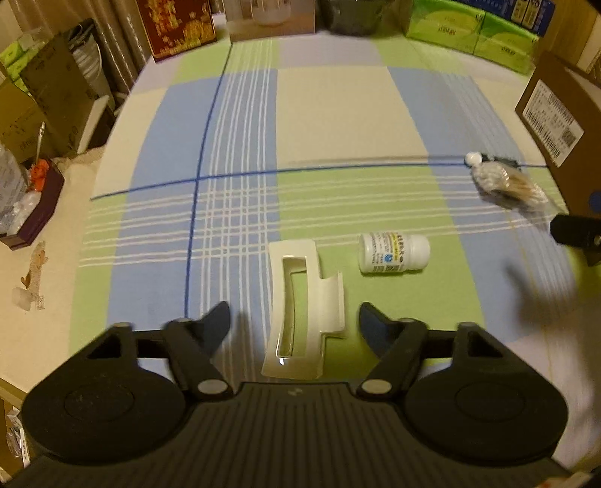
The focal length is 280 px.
<question>Camera-wise, the point at <195, 97> or the point at <283, 290>, which is closer?</question>
<answer>Of the point at <195, 97> and the point at <283, 290>, the one in front from the camera's view is the point at <283, 290>.</answer>
<question>Camera-wise, the point at <188, 76> or the point at <325, 115>, which is closer?</question>
<answer>Of the point at <188, 76> and the point at <325, 115>, the one in front from the camera's view is the point at <325, 115>.</answer>
<question>Camera-wise, the point at <488, 436> or the point at <280, 179>, which is closer?</question>
<answer>Of the point at <488, 436> and the point at <280, 179>, the one in front from the camera's view is the point at <488, 436>.</answer>
<question>If I'm looking through this camera, how far away is the point at <291, 107>? Use cm.</question>
<answer>By my estimate, the point at <291, 107> is 27.5 cm from the camera.</answer>
<question>The point at <195, 97> and the point at <188, 76>: distance? Use cm.</question>
<answer>Measured point to point, the point at <195, 97> and the point at <188, 76> are 6.1 cm apart.</answer>
